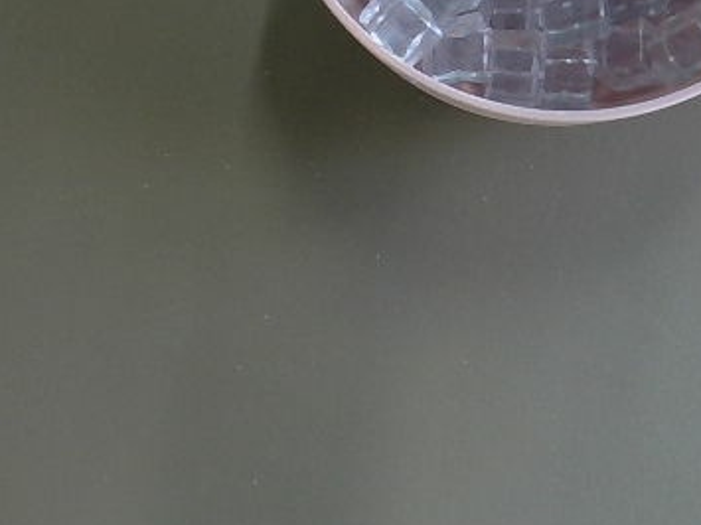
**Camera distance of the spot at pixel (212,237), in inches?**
15.4 inches.

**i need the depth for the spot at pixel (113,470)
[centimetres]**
38.7 centimetres.

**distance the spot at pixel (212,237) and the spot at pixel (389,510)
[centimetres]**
13.7 centimetres.

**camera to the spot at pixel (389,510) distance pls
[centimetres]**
37.7 centimetres.

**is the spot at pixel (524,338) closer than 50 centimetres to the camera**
Yes.

